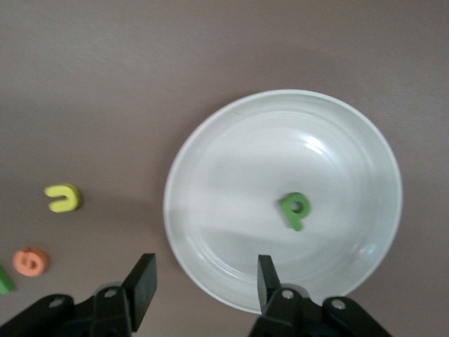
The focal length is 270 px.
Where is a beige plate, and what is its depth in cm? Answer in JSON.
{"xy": [210, 161], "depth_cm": 23.4}
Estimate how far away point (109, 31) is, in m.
0.22
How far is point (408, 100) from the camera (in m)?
0.23
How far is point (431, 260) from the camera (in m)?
0.27
